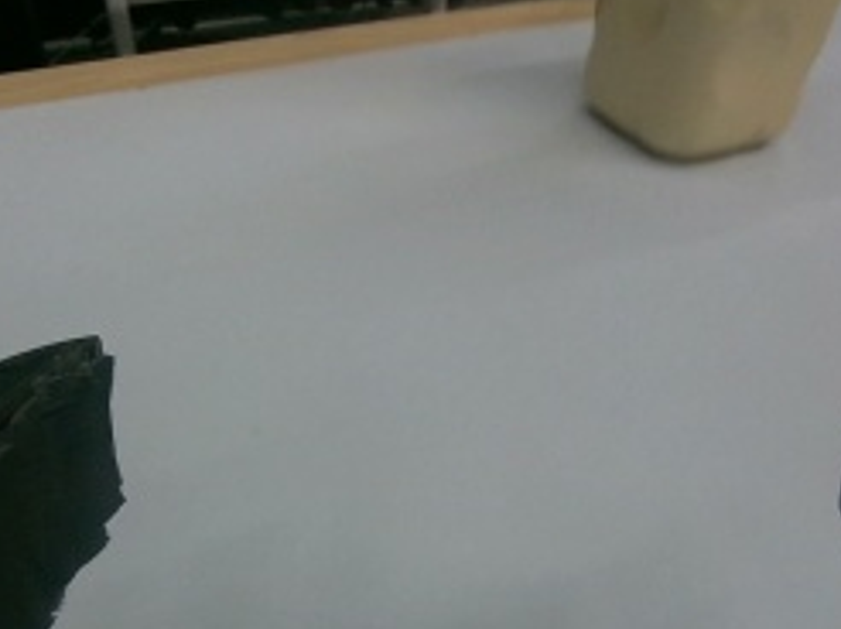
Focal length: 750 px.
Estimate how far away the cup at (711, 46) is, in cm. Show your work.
Actual size ≈ 9.9 cm
Endpoints: (593, 46), (822, 46)
Size in the image = 822 − 593 = 229 px
Distance = focal length × actual size ÷ size in the image = 750 × 9.9 ÷ 229 = 32.4 cm
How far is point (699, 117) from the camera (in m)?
0.325
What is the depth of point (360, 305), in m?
0.258
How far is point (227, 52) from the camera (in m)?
0.469
